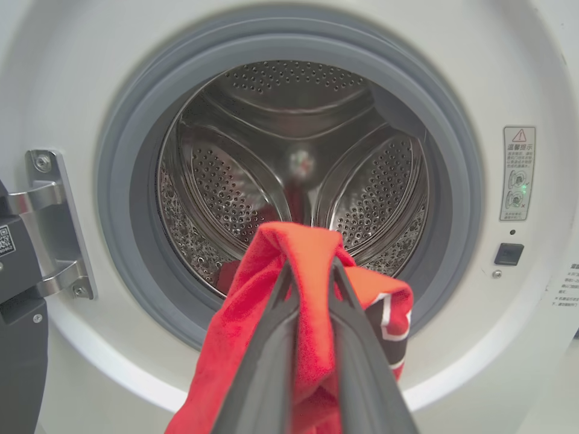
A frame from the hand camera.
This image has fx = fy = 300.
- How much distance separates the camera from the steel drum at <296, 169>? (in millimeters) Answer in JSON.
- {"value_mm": 536}
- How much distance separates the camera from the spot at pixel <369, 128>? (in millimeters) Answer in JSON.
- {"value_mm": 494}
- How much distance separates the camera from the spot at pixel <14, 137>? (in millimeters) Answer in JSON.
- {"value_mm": 222}
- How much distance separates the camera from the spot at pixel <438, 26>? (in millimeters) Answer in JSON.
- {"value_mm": 192}
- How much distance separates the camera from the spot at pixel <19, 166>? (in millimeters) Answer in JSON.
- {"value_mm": 230}
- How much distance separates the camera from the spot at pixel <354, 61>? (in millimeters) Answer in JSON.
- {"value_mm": 207}
